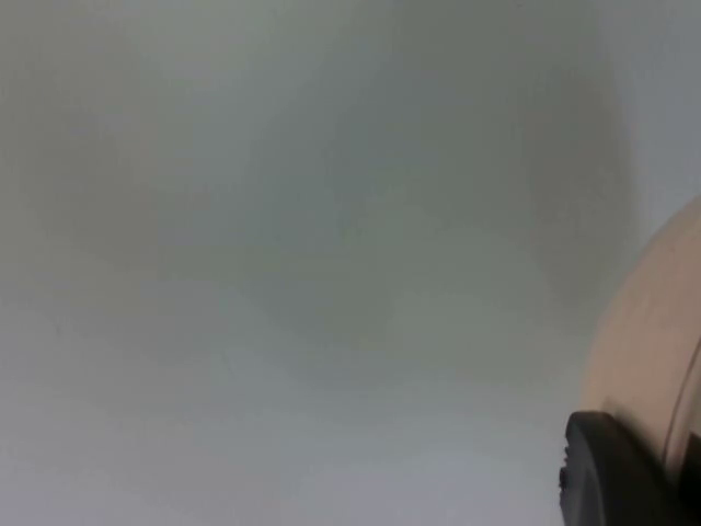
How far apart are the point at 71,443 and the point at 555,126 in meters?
0.202

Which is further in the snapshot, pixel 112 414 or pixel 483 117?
pixel 483 117

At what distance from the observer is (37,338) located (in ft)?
0.710

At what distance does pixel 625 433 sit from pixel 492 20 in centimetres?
17.9

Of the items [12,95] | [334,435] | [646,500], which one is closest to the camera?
[646,500]

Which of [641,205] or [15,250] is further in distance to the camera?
[641,205]

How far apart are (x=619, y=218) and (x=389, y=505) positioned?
0.452 ft

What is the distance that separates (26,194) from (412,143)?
0.421 ft

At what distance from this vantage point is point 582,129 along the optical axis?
0.831 feet

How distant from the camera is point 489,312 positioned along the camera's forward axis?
249 mm

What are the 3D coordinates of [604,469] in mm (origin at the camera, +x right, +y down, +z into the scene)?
(35, 27, 96)

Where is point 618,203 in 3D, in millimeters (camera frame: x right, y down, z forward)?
(100, -27, 257)

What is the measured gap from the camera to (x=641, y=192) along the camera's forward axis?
0.852 feet

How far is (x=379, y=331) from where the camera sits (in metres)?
0.241

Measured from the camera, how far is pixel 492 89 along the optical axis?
24.5 cm

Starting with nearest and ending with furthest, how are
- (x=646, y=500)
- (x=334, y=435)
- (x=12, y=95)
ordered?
(x=646, y=500) < (x=12, y=95) < (x=334, y=435)

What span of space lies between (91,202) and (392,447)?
13.3 cm

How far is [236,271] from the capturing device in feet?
0.751

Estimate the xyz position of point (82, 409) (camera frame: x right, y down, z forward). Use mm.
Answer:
(-89, 44, 221)

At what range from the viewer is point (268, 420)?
0.234m

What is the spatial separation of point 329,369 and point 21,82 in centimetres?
13.6

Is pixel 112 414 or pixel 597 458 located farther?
pixel 112 414

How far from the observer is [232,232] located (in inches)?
8.97
